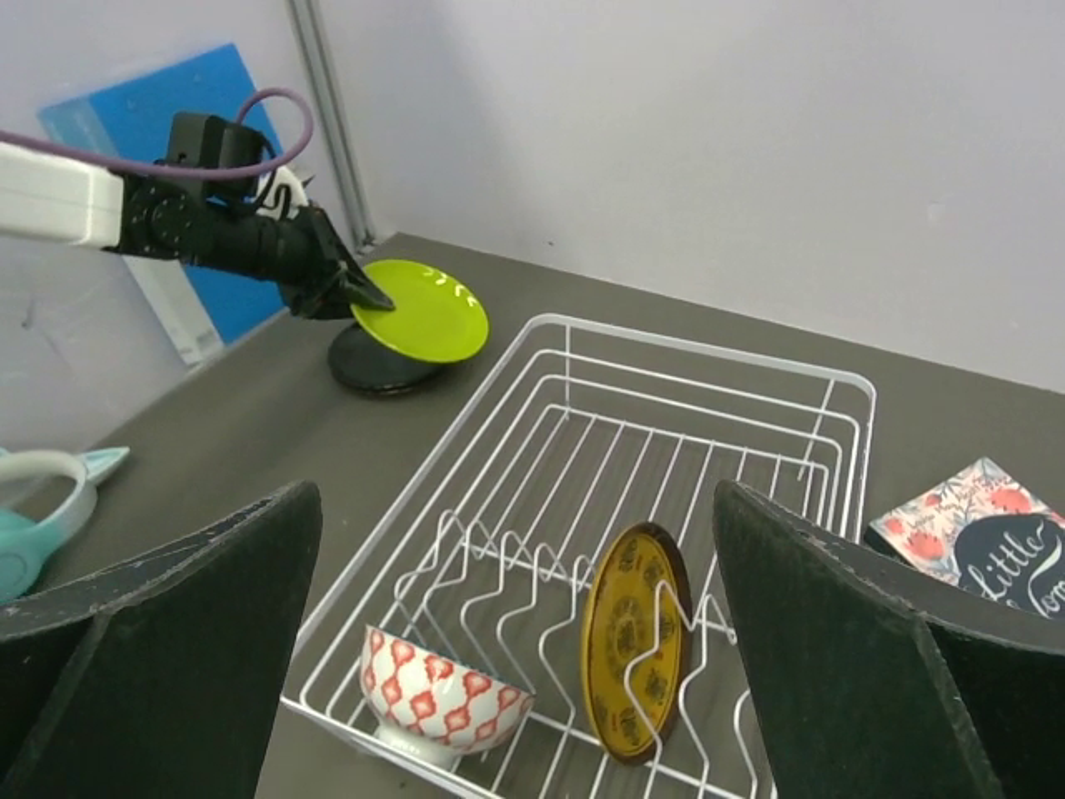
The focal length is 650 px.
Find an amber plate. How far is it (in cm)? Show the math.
Location: (644, 558)
Endpoints: (630, 763), (641, 524)
Size in pixels = sqrt((641 - 630)^2 + (763 - 524)^2) = 239 px
Real size ≈ 14.6 cm
Distance = focal length * real size / size in pixels = 650 * 14.6 / 239 = 39.7 cm
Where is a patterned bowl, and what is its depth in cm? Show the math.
Location: (441, 711)
Endpoints: (360, 677), (505, 739)
Size in pixels = sqrt((505 - 360)^2 + (739 - 677)^2) = 158 px
Real size ≈ 9.3 cm
Distance = focal length * real size / size in pixels = 650 * 9.3 / 158 = 38.3 cm
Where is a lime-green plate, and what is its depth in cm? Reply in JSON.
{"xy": [438, 323], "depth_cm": 71.5}
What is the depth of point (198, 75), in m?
0.75
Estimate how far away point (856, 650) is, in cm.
8.5
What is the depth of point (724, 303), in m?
0.81
